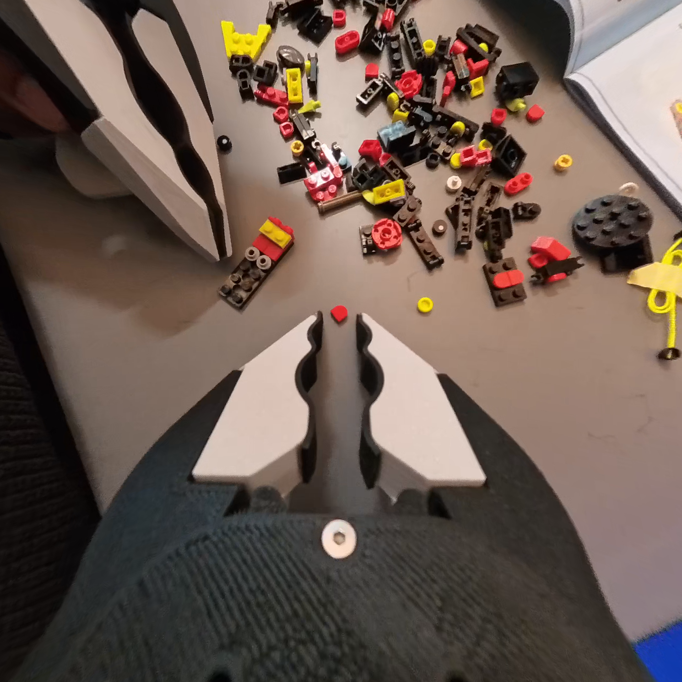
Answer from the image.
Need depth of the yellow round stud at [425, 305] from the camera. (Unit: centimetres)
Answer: approx. 15.7 cm
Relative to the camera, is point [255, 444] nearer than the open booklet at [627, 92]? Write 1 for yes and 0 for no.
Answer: 1
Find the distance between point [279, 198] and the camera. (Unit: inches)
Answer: approx. 6.6 in
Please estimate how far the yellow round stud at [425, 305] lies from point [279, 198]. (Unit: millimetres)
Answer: approx. 105 mm
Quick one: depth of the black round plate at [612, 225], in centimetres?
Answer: approx. 15.1 cm
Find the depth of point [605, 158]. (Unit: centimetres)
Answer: approx. 16.6 cm
